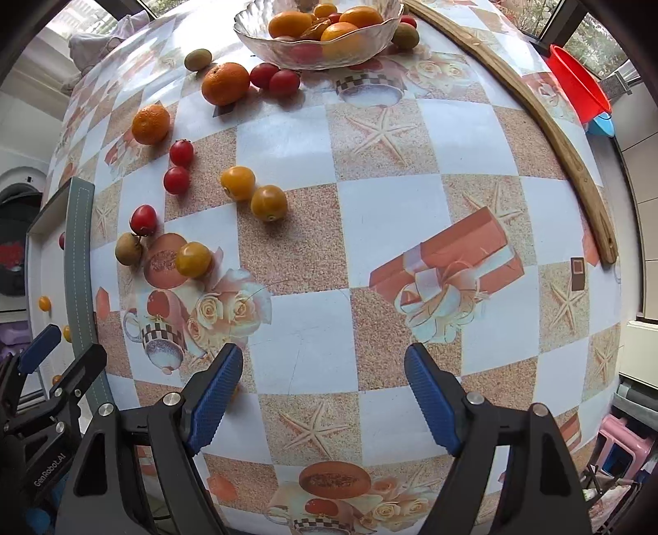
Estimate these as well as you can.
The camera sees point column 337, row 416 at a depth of 0.147 metres.
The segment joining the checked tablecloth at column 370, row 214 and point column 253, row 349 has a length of 0.111 metres.
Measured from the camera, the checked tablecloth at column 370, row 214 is 0.145 metres away.
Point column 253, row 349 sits 0.155 metres from the camera.
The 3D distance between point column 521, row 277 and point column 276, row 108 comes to 0.210 metres.
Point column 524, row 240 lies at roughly 0.129 metres from the camera.
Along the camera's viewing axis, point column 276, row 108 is 0.153 metres out.
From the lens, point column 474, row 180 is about 0.135 metres away.
